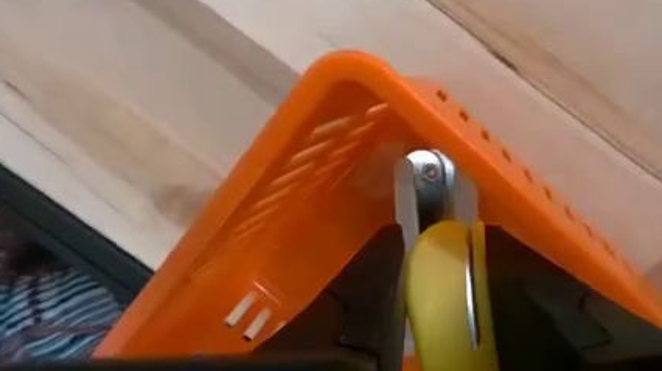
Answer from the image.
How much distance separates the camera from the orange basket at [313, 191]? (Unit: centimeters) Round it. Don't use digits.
fourteen centimetres
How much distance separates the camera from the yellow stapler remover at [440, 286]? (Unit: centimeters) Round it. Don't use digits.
eight centimetres
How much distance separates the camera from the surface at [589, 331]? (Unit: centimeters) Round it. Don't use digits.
six centimetres
